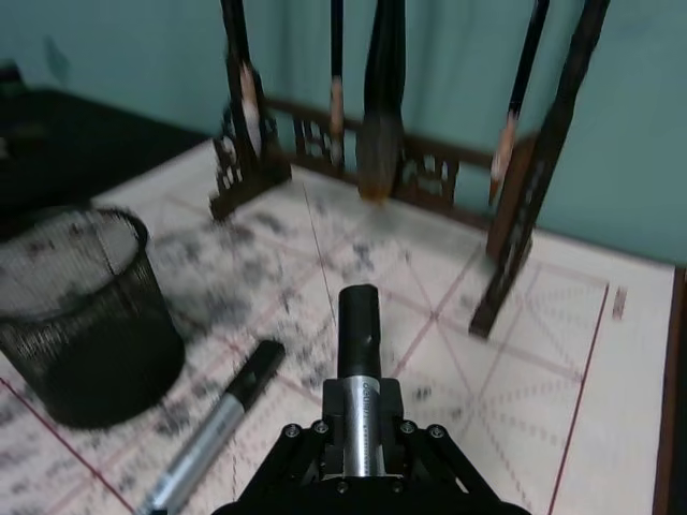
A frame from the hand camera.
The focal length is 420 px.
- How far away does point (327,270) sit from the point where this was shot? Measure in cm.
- around 28.3 centimeters
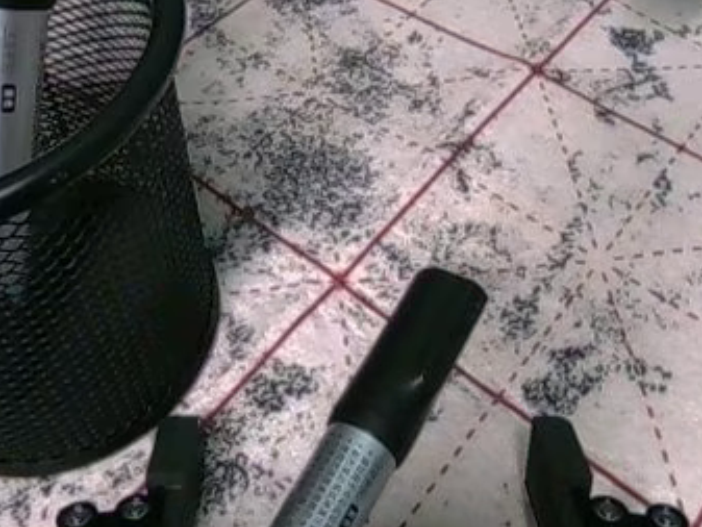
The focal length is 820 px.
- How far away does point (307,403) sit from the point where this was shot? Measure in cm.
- around 19.9 centimeters
